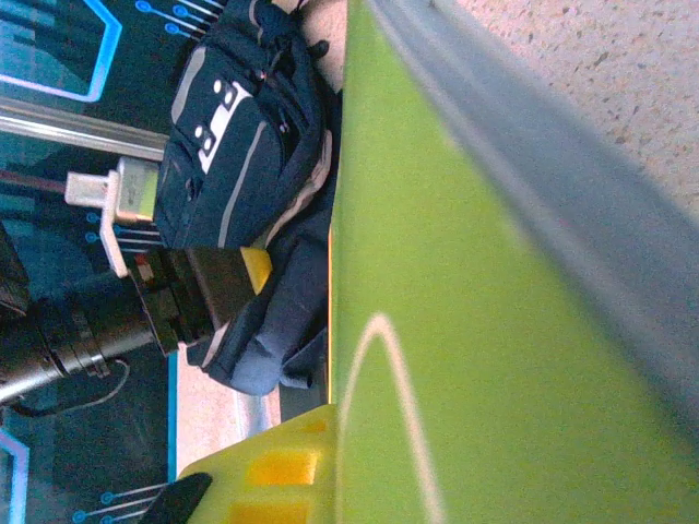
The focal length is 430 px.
So which is further, point column 164, row 171 or point column 99, row 117?
Answer: point column 99, row 117
distance from camera to point column 199, row 392? Answer in cm. Just the number.
Answer: 64
What's the camera depth reading for point column 123, row 115? Answer in cm. Just the number.
Answer: 76
Is point column 14, row 369 nearer to the point the photo was taken from than point column 217, row 86? Reply YES or NO.
Answer: YES.
Is distance camera to point column 191, row 416 smaller than 100 centimetres? Reply YES or NO.
Answer: YES.
How long would a straight line from point column 217, row 86 to point column 164, row 171 be? Answer in cm. Just the number.
Answer: 19
